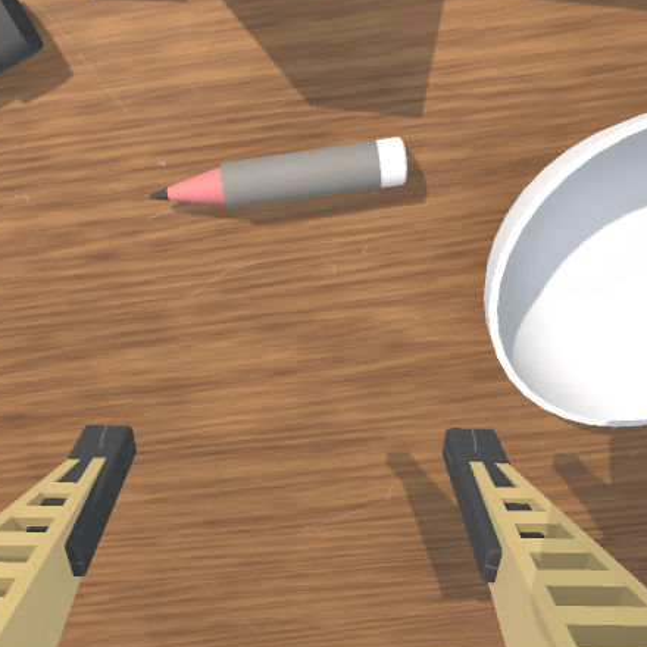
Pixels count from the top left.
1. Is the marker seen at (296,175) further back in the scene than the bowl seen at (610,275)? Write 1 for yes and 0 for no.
0
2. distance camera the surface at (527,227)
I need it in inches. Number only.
8.9
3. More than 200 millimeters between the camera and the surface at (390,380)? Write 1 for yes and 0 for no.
1
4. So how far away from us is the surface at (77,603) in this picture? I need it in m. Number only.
0.341
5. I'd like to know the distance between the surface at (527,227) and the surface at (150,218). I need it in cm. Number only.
16.3
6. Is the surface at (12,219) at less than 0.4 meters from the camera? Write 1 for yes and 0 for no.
1
